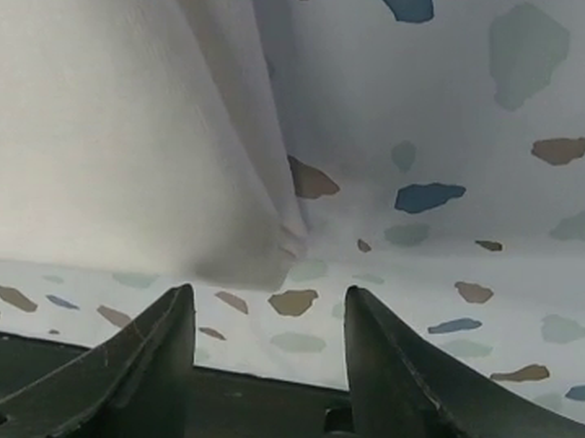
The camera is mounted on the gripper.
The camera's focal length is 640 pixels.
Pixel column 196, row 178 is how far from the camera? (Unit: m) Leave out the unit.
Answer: 0.132
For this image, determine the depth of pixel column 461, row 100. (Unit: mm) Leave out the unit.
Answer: 115
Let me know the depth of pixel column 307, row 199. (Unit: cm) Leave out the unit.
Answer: 14.8
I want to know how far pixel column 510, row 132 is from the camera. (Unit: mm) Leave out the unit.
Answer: 119
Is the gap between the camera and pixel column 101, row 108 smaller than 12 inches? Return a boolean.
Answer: True
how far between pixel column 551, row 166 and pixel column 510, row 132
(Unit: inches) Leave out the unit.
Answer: 0.5
